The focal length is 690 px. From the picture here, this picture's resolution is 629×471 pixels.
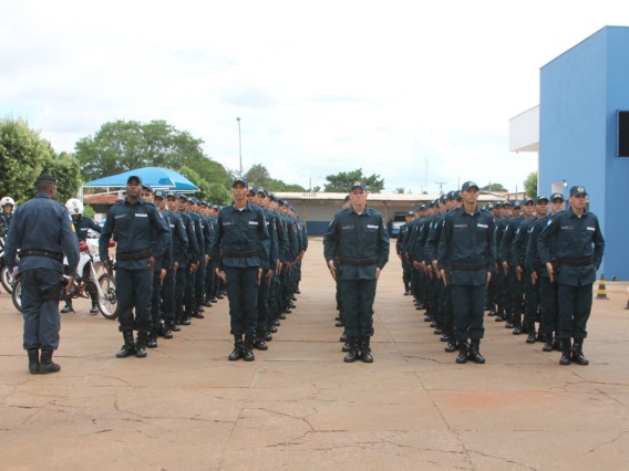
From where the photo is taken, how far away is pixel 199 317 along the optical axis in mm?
11847

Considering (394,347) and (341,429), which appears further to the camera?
(394,347)

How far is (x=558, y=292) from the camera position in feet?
27.6

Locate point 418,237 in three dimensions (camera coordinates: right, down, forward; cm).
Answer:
(187, 3, 1251)

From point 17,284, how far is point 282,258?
4.64 meters

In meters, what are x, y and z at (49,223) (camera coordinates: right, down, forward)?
(-2.81, -0.12, 7.38)

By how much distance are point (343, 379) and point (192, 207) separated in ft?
20.0

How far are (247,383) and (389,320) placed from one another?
5492mm

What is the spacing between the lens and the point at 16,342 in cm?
901

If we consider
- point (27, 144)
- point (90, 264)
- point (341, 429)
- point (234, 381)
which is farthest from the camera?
point (27, 144)

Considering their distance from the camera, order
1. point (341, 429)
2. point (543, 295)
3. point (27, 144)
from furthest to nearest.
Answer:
point (27, 144) > point (543, 295) > point (341, 429)

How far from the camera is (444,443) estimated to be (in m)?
5.08

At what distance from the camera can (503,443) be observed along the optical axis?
5.08m

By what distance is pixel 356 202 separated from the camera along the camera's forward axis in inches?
320

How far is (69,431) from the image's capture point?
531 centimetres

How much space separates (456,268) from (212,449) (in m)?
4.20

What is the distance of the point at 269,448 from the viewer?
497cm

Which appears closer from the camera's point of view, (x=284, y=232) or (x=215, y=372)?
(x=215, y=372)

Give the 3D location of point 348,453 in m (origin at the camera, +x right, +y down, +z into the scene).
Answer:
(0.24, 1.53, 4.85)

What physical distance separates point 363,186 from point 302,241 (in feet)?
20.5

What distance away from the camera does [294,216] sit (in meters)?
15.0

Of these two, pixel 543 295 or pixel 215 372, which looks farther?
pixel 543 295

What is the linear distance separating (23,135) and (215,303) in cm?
1752
